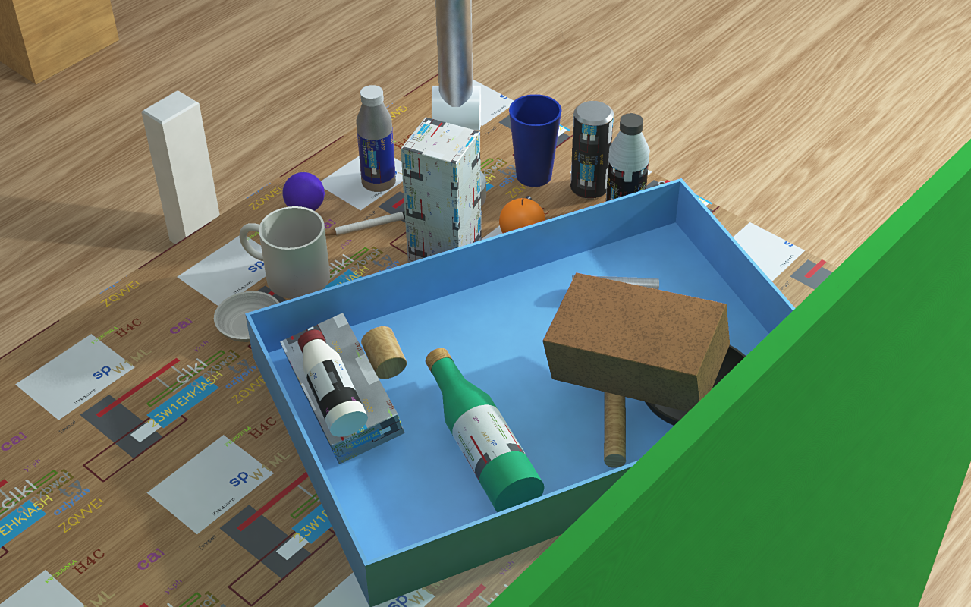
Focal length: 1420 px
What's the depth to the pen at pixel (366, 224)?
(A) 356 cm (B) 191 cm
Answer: B
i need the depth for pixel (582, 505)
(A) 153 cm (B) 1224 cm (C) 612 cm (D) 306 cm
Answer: A
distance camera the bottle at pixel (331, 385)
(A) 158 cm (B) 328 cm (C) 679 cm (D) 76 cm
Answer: A
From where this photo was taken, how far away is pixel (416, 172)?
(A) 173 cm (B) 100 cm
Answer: A
